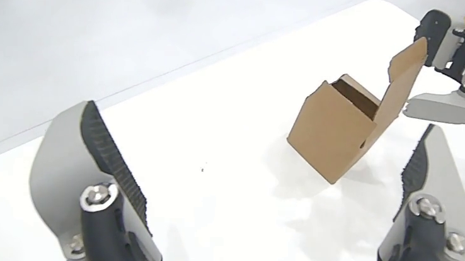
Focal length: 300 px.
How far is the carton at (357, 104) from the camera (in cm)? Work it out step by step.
Physical size ≈ 18.4 cm
Edges: (304, 158), (423, 38)
Size in the image = √((423 − 304)² + (158 − 38)²) = 169 px
Depth = focal length × physical size ÷ size in the image = 300 × 18.4 ÷ 169 = 32.7 cm
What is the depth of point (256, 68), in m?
0.468
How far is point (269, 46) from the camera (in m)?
0.509
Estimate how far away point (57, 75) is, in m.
1.219
